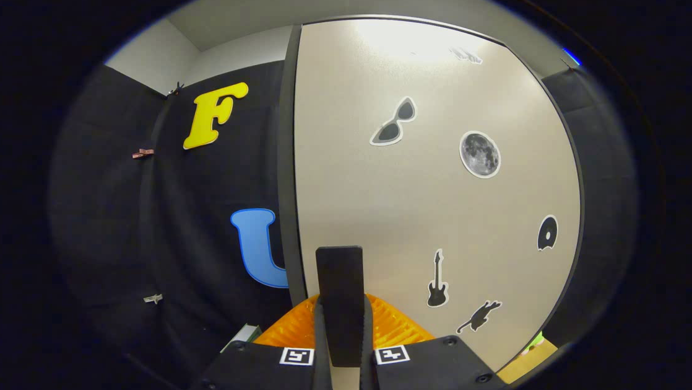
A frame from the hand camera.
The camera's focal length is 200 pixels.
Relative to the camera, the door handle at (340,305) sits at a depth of 0.116 m.
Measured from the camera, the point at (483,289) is 0.139 m away.
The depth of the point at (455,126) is 0.155 m.
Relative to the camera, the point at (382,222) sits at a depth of 0.153 m.
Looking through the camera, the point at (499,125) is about 0.150 m away.
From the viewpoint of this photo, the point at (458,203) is 0.150 m away.
